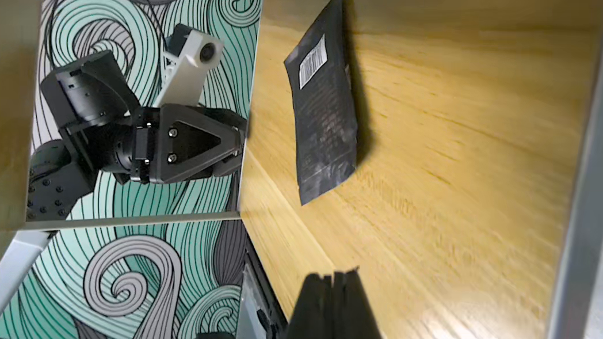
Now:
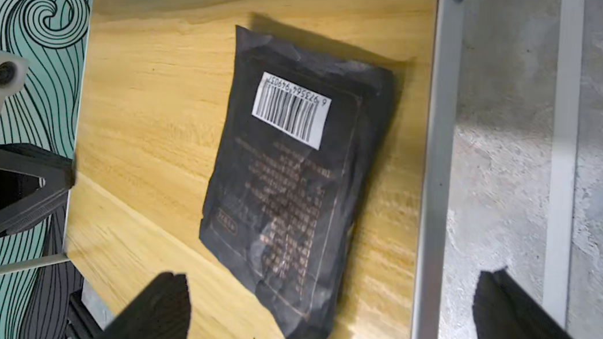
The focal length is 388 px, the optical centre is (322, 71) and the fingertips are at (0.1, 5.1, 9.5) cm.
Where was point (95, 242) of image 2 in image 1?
[256, 207]
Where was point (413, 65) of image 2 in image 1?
[554, 162]
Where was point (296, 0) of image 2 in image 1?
[430, 49]
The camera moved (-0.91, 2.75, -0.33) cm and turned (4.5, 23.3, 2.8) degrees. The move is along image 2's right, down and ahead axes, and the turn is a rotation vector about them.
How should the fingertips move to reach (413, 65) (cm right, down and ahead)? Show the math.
Same point in image 1: (554, 162)
Lens distortion: small
With the camera's turn undone = (554, 162) rotated by (-4.5, -23.3, -2.8) degrees = (380, 174)
Disparity in y = 174 - 65 = 109 px
Pixels from centre = 174 - 71 = 103 px
Depth = (focal length · move down - pixels from centre · move ahead) / disparity = (388 · 2.75 - 103 · (-0.33)) / 109 = (1067 - (-33.99)) / 109 = 1100.99 / 109 = 10.1 cm
Right of the camera = (x - centre x) · depth / focal length = (413 - 322) · 10.1 / 388 = 2.4 cm
Down from the camera = (y - centre y) · depth / focal length = (65 - 71) · 10.1 / 388 = -0.2 cm
From the fingertips = (right, down, depth) - fingertips = (2.4, -0.2, 10.1) - (0.1, 5.1, 9.5) = (2.3, -5.3, 0.6) cm
Between the fingers? no
